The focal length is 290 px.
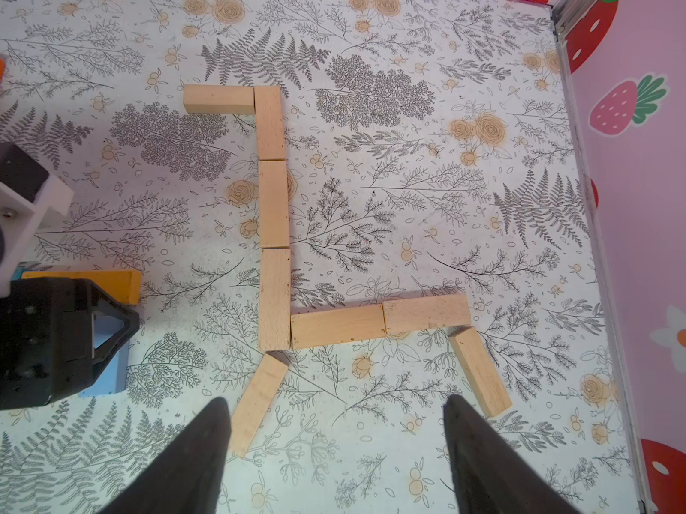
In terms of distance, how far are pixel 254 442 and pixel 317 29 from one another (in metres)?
0.453

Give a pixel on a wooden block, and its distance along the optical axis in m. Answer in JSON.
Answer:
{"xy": [274, 209], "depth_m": 0.295}

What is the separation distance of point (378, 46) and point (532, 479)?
44.6 centimetres

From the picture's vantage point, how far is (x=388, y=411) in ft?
0.919

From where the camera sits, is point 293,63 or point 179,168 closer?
point 179,168

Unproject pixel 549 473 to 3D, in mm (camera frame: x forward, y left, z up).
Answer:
(291, -201, -197)

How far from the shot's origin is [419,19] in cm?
40.9

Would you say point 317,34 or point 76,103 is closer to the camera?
point 76,103

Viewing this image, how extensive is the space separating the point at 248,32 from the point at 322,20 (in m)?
0.101

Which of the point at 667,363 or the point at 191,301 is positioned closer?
the point at 191,301

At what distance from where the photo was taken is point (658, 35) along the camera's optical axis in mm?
366

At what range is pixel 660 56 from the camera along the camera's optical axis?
0.362m

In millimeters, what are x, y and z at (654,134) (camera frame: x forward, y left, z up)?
(361, -381, 140)

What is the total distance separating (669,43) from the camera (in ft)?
1.163

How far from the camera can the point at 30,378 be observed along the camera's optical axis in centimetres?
14.9

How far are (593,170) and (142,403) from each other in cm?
59.6

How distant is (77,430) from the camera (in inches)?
9.37

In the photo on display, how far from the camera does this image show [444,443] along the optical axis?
28.1 centimetres
